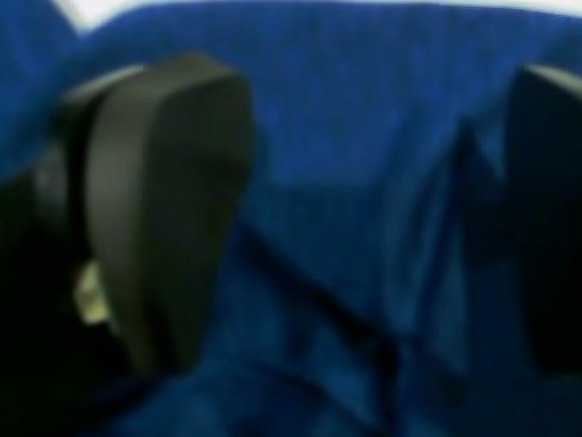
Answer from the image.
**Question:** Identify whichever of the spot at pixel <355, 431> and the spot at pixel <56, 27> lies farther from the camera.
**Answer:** the spot at pixel <56, 27>

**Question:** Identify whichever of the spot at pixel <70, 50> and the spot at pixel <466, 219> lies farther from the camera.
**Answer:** the spot at pixel <70, 50>

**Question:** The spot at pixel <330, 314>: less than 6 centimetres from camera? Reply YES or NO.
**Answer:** NO

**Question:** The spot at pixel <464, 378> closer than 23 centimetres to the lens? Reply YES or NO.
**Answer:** YES

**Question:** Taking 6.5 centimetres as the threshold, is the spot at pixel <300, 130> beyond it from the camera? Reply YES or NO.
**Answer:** YES

